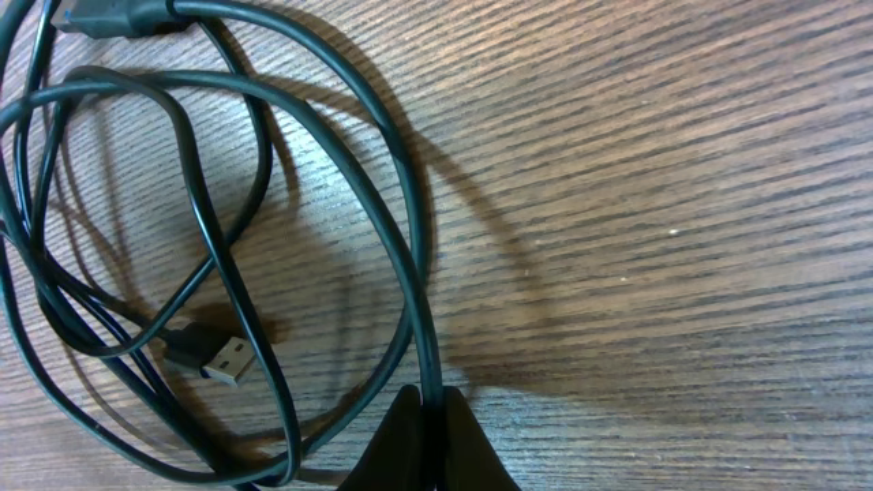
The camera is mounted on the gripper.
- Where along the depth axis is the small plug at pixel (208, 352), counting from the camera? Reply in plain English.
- The small plug at pixel (208, 352) is at a depth of 12.7 centimetres.
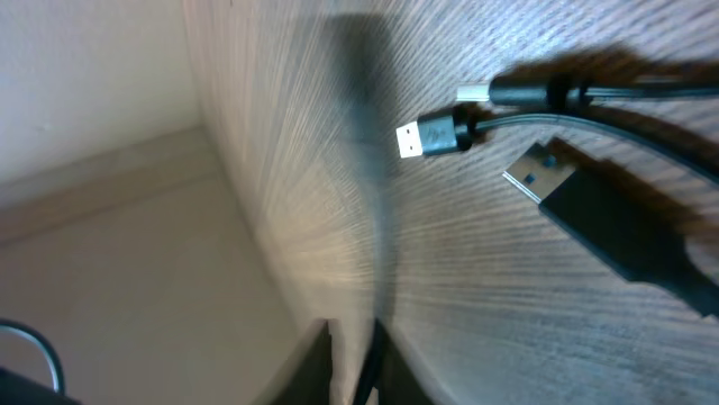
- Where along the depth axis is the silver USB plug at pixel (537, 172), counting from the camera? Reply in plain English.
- The silver USB plug at pixel (537, 172) is at a depth of 9.7 centimetres.
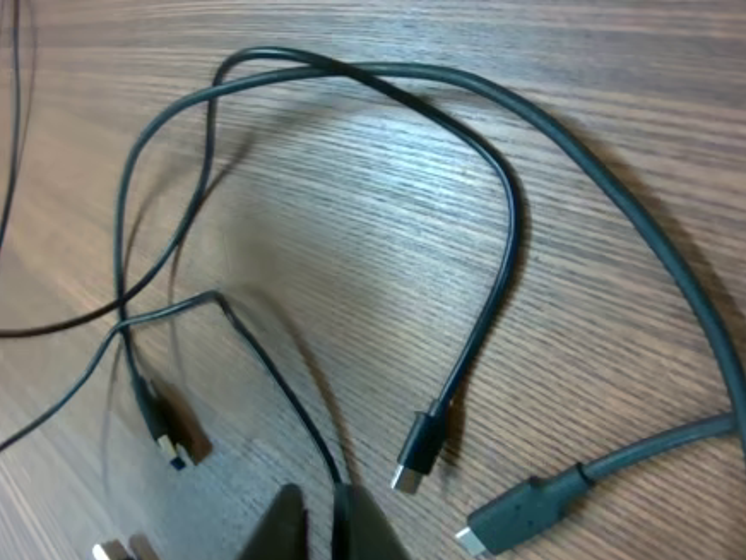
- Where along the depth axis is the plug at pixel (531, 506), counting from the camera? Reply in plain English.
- The plug at pixel (531, 506) is at a depth of 13.6 centimetres.
